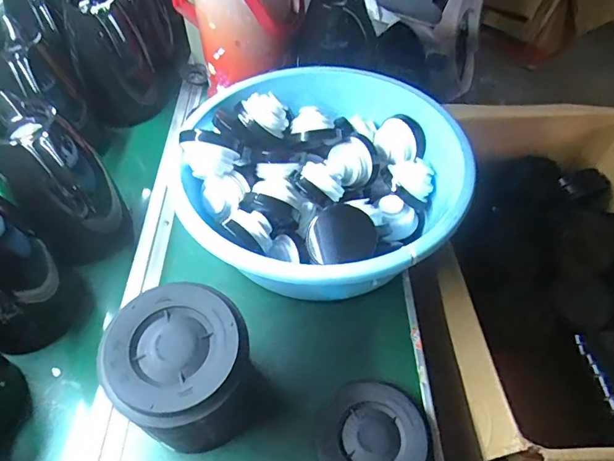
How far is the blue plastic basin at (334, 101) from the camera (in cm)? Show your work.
Edge pixels: (170, 182), (475, 182)
Real size ≈ 39.2 cm
Size in pixels = 475 − 170 = 305 px
Focal length ≈ 450 px
Depth = focal length × real size ÷ size in pixels = 450 × 39.2 ÷ 305 = 57.8 cm
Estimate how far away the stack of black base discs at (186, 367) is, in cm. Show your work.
Edge pixels: (179, 282), (179, 452)
Real size ≈ 16.4 cm
Size in pixels = 452 − 282 = 170 px
Depth = focal length × real size ÷ size in pixels = 450 × 16.4 ÷ 170 = 43.4 cm
